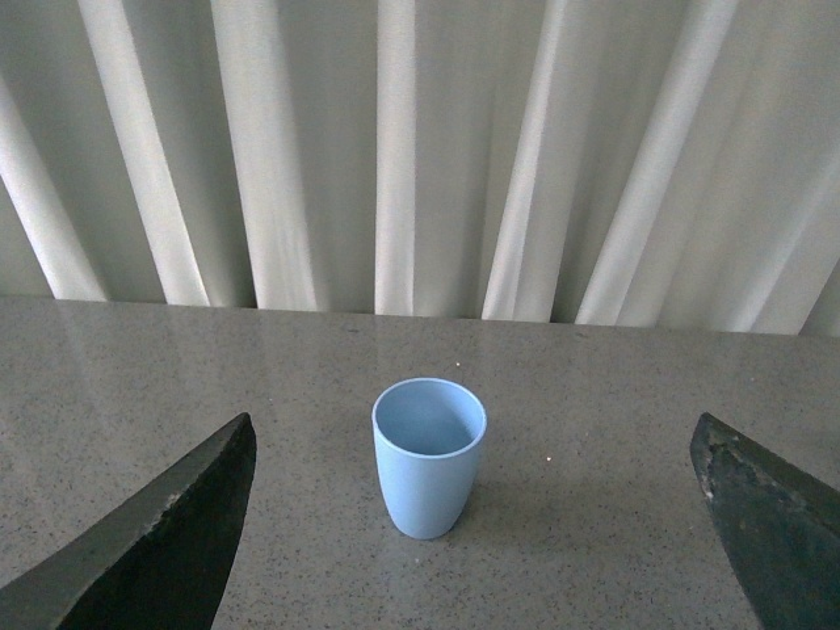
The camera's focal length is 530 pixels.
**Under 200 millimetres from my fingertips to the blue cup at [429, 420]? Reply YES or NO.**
NO.

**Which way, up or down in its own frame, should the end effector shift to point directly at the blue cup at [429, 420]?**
Down.

